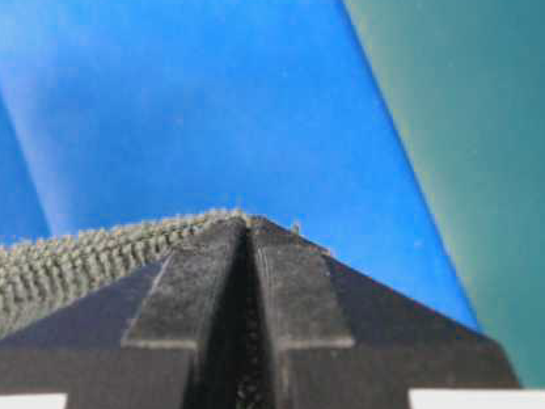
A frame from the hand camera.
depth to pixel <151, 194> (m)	0.28
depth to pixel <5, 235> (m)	0.27
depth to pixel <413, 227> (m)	0.30
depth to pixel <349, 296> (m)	0.11
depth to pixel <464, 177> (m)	0.30
